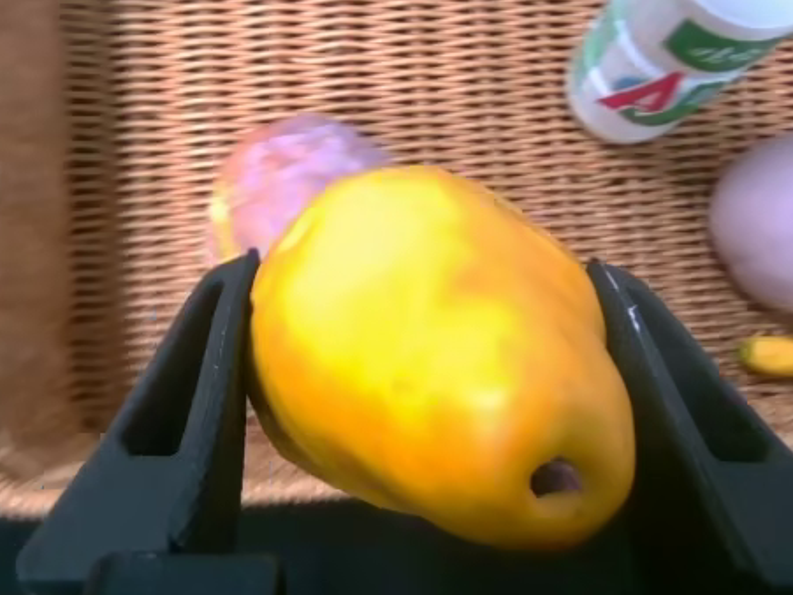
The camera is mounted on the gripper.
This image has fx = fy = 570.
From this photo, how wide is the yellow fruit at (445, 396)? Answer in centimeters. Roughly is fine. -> Probably around 7 centimeters.
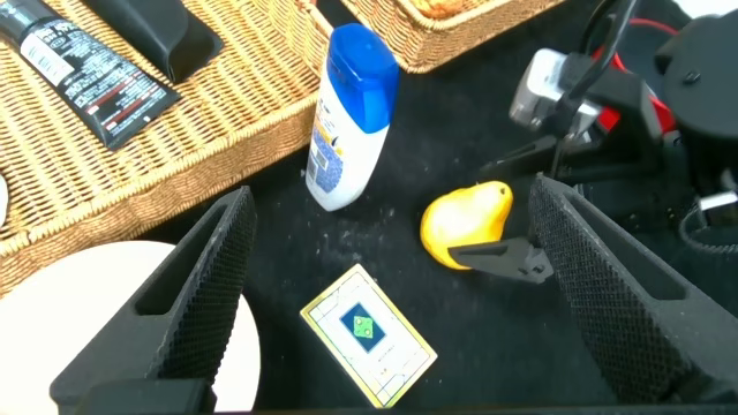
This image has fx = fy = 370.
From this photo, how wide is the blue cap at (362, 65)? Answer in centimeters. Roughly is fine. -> Probably around 4 centimeters.
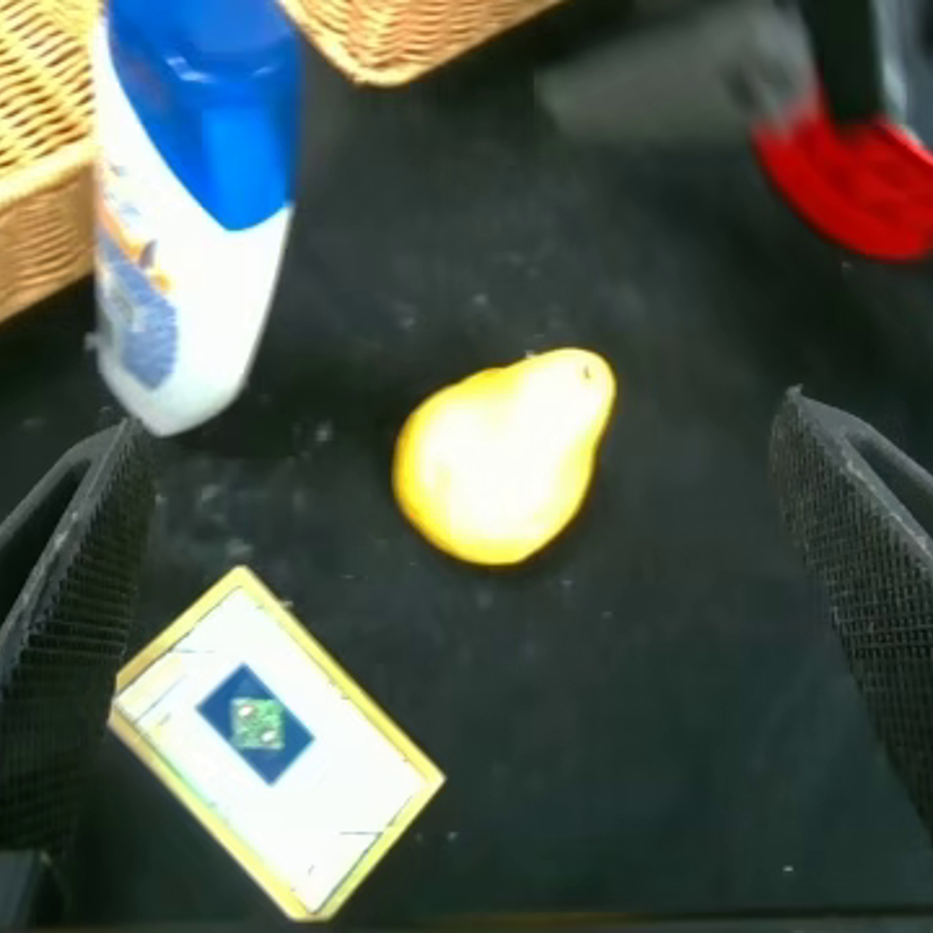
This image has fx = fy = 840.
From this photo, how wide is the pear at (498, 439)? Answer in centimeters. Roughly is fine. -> Probably around 6 centimeters.
